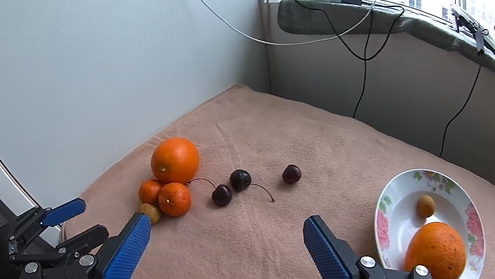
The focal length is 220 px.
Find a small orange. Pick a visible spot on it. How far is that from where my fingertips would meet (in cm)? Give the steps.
Where the fingertips would meet: at (227, 218), depth ≈ 12.9 cm
Small orange: at (174, 200), depth ≈ 24.3 cm
Ahead = object depth - fingertip depth = 24.3 - 12.9 = 11.4 cm
Right of the fingertips ≈ -6.1 cm
Down from the fingertips ≈ 1.2 cm
Distance = sqrt(ahead^2 + right^2 + down^2) = sqrt(11.4^2 + (-6.1)^2 + 1.2^2) = 13.0 cm
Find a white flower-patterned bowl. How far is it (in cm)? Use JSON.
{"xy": [398, 220], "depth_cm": 17.9}
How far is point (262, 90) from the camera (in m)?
0.590
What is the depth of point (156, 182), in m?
0.274
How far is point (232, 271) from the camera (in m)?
0.195
